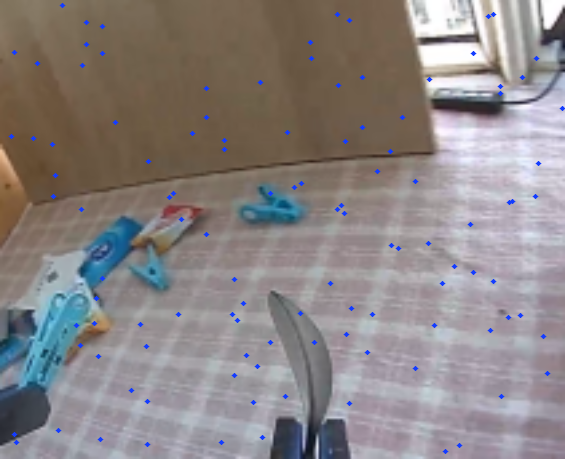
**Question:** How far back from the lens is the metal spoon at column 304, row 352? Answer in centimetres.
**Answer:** 11.9 cm

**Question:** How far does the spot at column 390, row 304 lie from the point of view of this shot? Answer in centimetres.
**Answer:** 29.8 cm

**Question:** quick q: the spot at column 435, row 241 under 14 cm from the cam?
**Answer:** no

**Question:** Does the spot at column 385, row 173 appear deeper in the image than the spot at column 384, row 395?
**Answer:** yes

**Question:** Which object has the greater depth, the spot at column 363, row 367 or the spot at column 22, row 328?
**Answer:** the spot at column 22, row 328

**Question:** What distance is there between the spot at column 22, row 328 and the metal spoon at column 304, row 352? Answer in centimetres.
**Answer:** 41.4 cm

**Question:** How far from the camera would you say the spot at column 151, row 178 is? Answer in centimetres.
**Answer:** 52.8 cm

